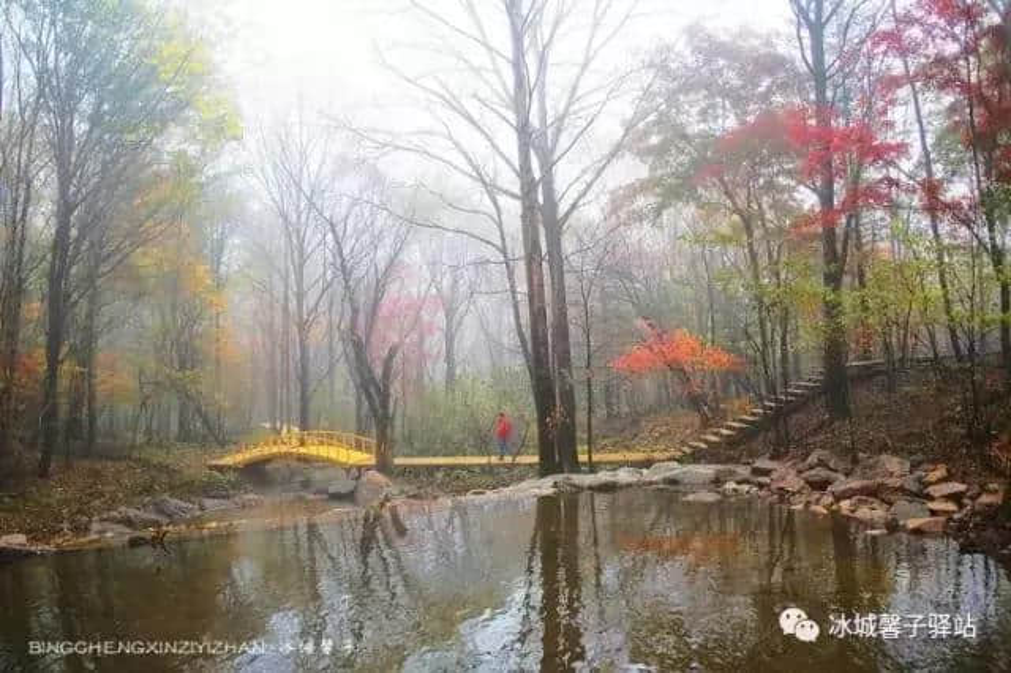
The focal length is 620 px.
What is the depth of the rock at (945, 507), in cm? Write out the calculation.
Edges: (926, 506), (959, 507)
Real span ≈ 36.2 cm
Span in the image = √((959 − 926)² + (507 − 506)²) = 33 px
Depth = focal length × real span ÷ span in the image = 620 × 36.2 ÷ 33 = 680.1 cm
